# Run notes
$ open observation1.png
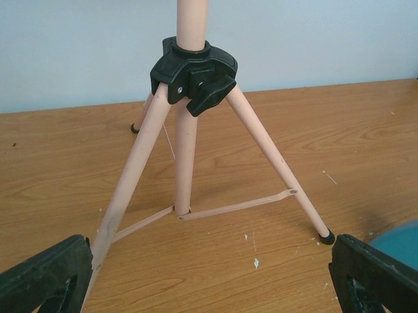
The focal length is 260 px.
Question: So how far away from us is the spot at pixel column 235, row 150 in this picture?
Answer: 0.479 m

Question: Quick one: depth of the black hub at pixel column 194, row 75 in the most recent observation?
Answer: 0.162 m

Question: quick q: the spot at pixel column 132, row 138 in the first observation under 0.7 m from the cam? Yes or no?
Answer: yes

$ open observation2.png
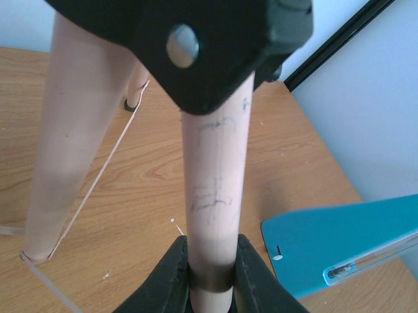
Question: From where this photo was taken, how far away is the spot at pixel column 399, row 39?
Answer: 0.553 m

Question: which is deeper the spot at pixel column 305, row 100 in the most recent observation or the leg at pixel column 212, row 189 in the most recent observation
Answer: the spot at pixel column 305, row 100 in the most recent observation

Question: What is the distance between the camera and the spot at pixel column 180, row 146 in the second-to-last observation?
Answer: 0.236 m

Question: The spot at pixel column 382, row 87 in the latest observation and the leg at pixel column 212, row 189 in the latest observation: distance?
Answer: 0.686 m

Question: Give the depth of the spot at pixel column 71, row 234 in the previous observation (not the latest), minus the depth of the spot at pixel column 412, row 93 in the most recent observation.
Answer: -0.204 m

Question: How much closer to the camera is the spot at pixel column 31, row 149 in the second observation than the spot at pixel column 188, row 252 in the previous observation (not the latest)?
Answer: 0.090 m

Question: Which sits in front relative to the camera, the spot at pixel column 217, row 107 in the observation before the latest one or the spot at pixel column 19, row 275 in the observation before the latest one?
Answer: the spot at pixel column 19, row 275 in the observation before the latest one

